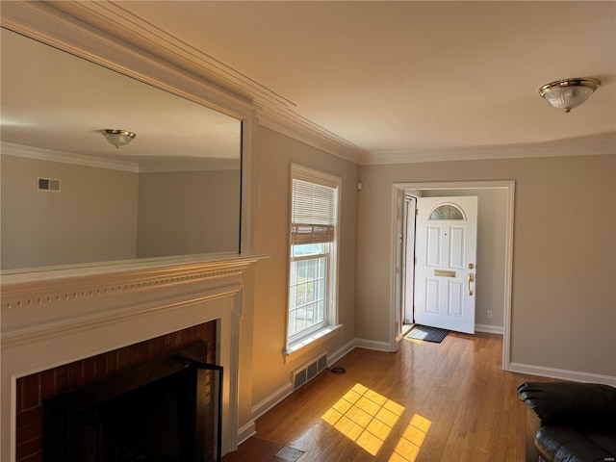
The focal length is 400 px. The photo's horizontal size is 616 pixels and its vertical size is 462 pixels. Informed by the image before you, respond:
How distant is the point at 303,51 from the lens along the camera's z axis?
201cm

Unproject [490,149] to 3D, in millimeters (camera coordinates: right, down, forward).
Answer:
(1963, -875, 4340)

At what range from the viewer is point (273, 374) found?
3348 millimetres

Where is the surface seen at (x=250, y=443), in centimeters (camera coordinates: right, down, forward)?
(-40, 148, 281)

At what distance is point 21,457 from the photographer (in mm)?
1532

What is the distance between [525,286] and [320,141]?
2.63 metres

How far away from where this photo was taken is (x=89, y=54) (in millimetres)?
1679

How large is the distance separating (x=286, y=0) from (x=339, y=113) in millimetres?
1594

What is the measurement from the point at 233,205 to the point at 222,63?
2.99 feet

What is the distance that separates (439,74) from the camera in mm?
2266

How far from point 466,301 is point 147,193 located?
4.94 m

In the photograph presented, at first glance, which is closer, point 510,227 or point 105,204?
point 105,204

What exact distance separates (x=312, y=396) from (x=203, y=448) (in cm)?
133

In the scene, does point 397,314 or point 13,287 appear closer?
point 13,287

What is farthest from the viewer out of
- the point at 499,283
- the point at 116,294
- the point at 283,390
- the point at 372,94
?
the point at 499,283

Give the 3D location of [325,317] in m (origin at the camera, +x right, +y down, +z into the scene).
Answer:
(0.19, 0.94, 4.41)

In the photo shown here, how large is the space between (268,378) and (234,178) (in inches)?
65.4

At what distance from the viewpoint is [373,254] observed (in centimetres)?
495

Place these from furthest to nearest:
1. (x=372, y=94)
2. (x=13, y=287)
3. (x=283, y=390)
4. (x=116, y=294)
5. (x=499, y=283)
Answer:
1. (x=499, y=283)
2. (x=283, y=390)
3. (x=372, y=94)
4. (x=116, y=294)
5. (x=13, y=287)

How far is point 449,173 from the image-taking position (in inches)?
181

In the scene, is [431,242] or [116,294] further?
[431,242]

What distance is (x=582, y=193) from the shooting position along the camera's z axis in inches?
159

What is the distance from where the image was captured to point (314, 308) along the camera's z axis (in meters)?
4.19
